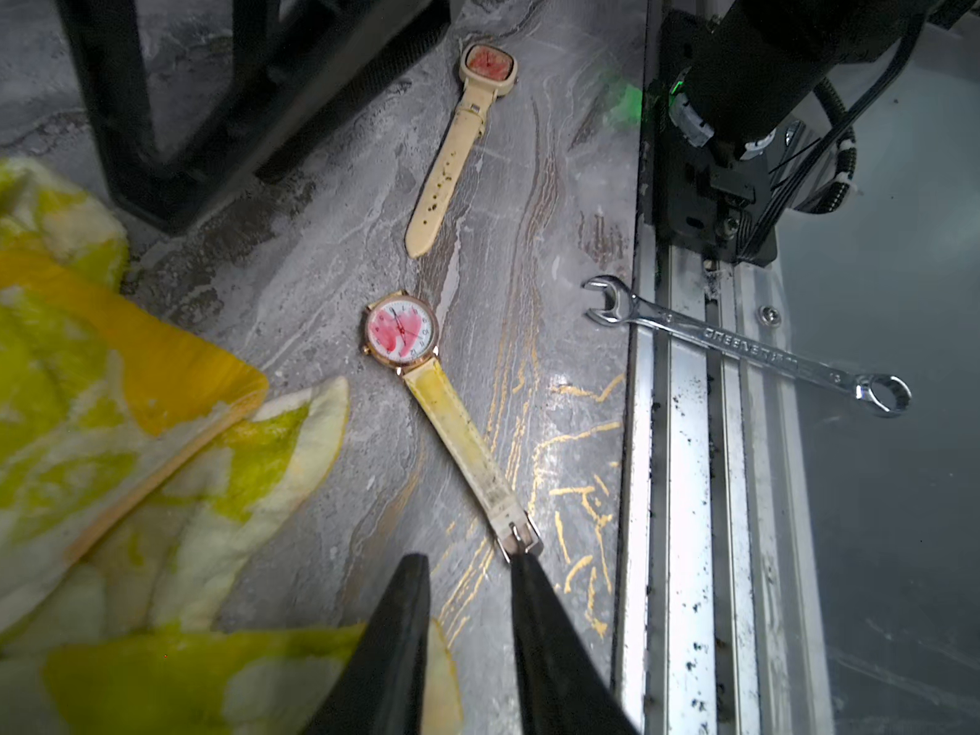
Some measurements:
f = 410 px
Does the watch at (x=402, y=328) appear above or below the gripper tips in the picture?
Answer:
above
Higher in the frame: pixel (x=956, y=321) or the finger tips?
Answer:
pixel (x=956, y=321)
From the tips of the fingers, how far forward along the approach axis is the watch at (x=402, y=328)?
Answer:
0.103 m
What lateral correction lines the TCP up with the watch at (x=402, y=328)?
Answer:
0.032 m to the left
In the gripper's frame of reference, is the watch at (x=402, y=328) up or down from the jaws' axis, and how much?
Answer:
0.012 m up
